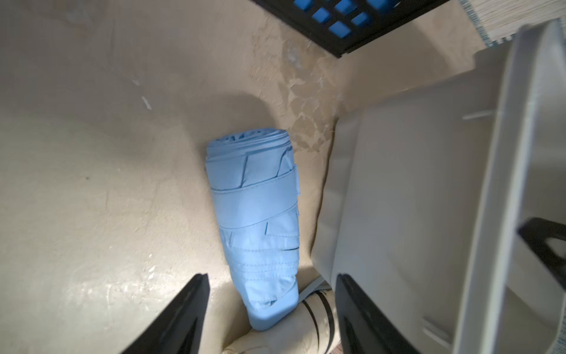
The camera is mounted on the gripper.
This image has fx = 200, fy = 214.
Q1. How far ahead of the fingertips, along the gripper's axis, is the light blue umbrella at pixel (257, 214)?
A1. Approximately 5.4cm.

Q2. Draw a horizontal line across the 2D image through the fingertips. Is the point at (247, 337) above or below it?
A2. Below.

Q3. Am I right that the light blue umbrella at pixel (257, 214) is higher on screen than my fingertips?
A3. Yes.

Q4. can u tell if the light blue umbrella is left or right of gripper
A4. Left.

